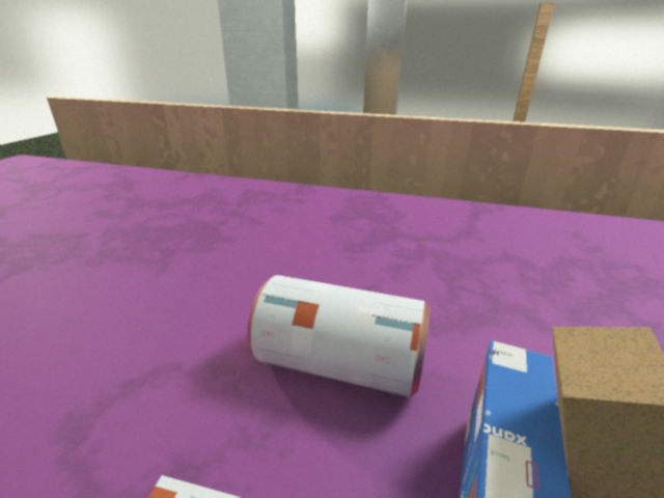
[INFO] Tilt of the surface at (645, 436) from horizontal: 90°
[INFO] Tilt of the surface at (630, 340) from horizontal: 18°
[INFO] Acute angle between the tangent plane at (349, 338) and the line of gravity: 37°
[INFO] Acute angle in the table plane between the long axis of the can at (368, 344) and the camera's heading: 74°
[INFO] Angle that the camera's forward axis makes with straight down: 61°
